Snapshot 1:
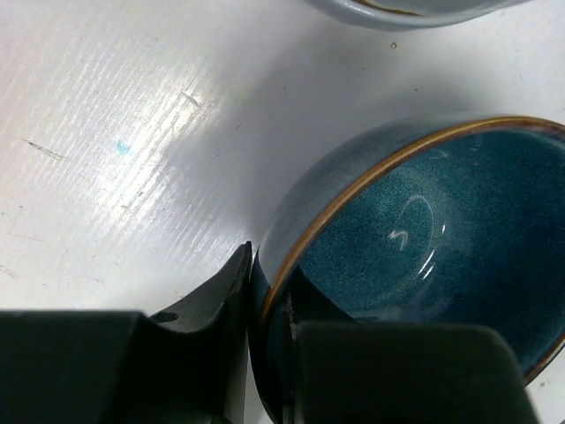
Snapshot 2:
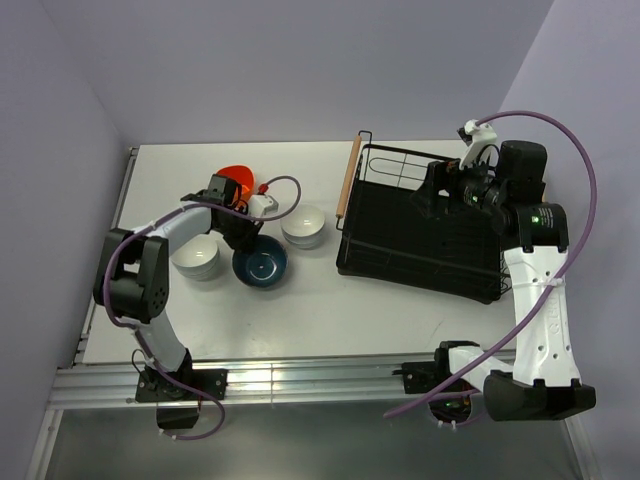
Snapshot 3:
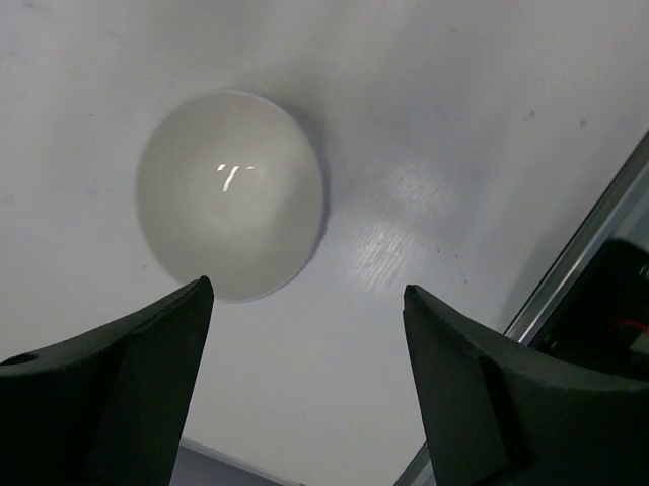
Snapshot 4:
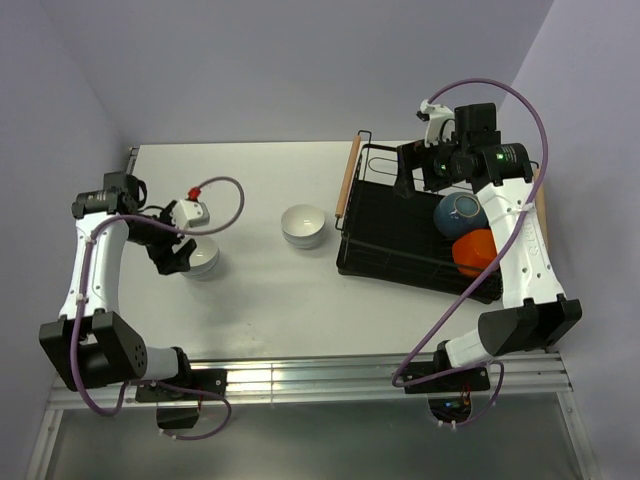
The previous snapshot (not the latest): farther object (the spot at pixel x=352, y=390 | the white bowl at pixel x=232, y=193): The spot at pixel x=352, y=390
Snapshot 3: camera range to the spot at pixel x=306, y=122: 29.2 cm
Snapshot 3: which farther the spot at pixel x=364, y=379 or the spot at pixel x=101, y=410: The spot at pixel x=364, y=379
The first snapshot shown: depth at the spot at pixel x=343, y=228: 16.8 cm
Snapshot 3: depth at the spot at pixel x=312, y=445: 38.1 cm
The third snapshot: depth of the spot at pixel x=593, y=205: 30.8 cm
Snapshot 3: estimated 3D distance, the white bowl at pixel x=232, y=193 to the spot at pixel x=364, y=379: 20.2 cm
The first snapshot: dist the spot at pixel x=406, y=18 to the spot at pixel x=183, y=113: 10.5 cm
